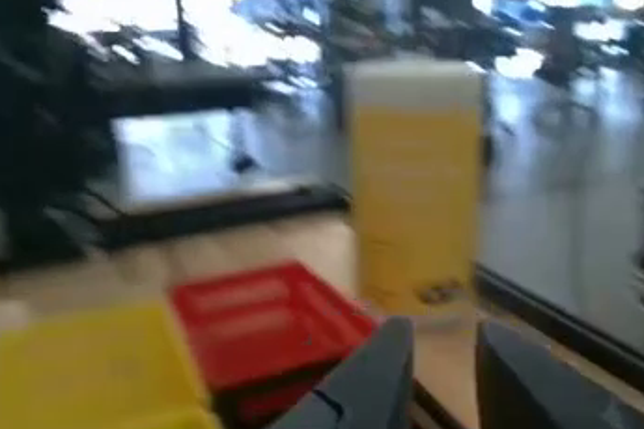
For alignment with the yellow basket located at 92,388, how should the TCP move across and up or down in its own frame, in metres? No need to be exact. 0.23 metres to the left / 0.20 metres down.
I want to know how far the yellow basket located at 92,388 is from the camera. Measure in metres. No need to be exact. 0.43 metres.
